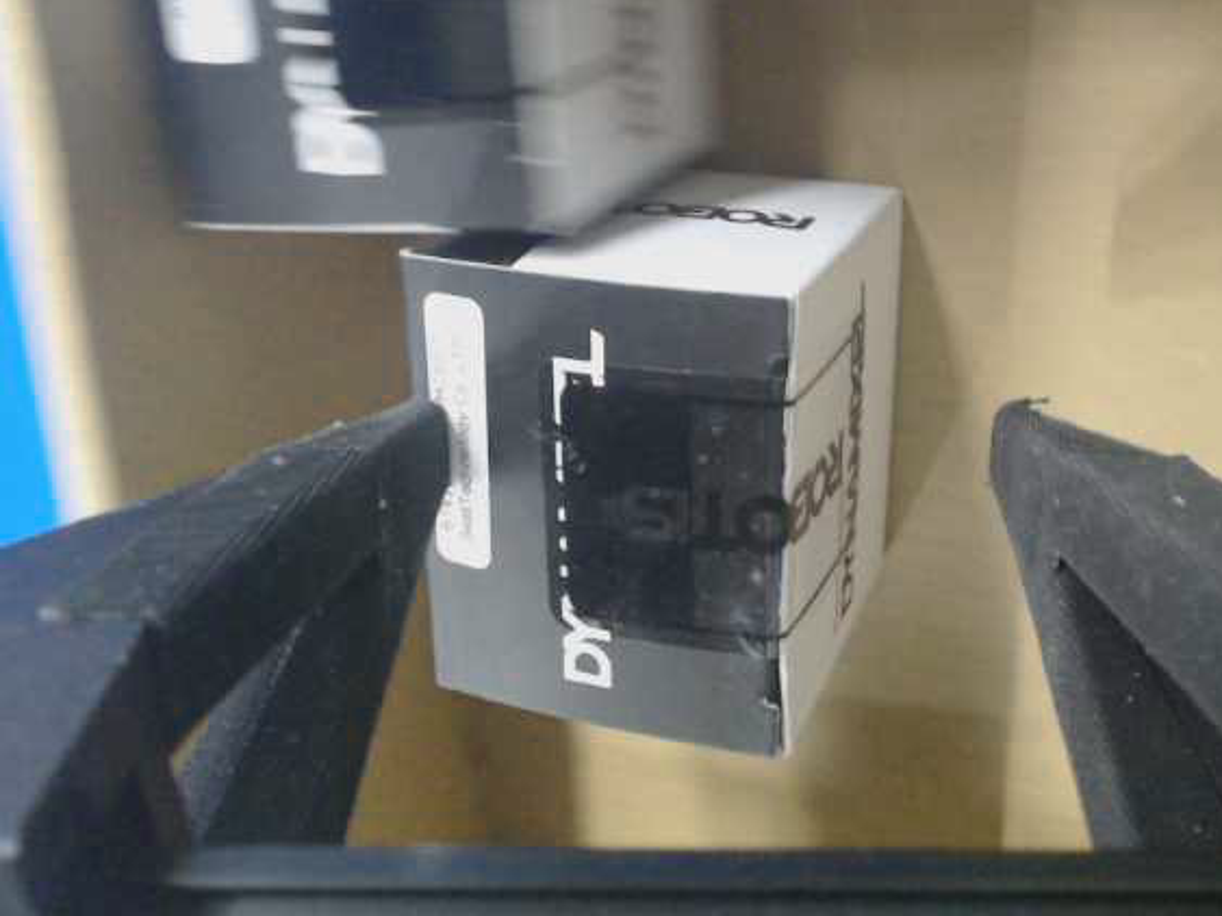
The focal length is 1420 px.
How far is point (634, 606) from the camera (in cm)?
16.5
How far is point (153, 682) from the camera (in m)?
0.088
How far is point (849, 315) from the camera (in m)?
0.170
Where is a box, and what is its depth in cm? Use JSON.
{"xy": [663, 383], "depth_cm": 15.3}
